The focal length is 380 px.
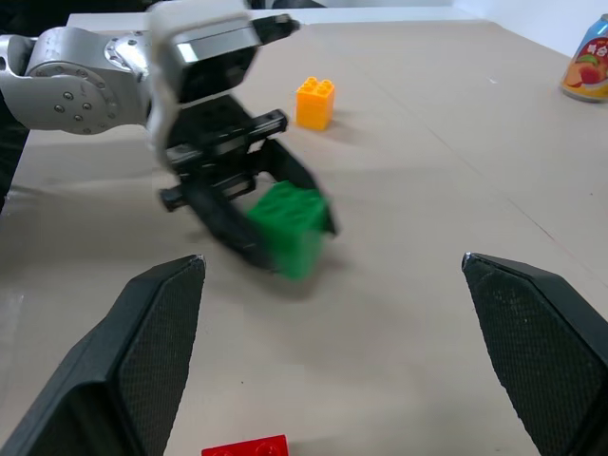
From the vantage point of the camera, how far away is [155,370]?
6.8 centimetres

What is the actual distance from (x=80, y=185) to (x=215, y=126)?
6.30 inches

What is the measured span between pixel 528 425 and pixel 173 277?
7.8 cm

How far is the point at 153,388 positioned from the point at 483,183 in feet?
1.096

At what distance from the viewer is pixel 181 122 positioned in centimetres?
20.6

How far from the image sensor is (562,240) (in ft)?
0.938

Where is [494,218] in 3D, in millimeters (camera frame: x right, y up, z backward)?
(156, 7, -299)

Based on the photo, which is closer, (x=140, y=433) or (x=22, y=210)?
(x=140, y=433)

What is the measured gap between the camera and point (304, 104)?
0.375 metres

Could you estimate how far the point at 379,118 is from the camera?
41.3 centimetres

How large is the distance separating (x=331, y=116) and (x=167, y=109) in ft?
0.781

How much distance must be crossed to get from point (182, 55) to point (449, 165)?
0.888ft

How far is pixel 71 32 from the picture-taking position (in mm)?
239

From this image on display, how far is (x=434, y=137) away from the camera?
15.31 inches

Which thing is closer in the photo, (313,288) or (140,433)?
(140,433)

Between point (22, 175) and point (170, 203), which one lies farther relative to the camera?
point (22, 175)

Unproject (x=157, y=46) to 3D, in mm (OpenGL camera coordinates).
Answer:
(-64, 82, -169)

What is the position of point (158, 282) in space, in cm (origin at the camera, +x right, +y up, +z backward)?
(-2.8, -1.1, -7.6)

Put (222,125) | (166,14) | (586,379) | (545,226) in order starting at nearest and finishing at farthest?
(586,379) → (166,14) → (222,125) → (545,226)

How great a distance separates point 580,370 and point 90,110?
11.10 inches

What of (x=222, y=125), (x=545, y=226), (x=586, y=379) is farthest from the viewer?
(x=545, y=226)

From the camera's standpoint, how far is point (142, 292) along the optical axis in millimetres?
73

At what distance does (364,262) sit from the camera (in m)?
0.254
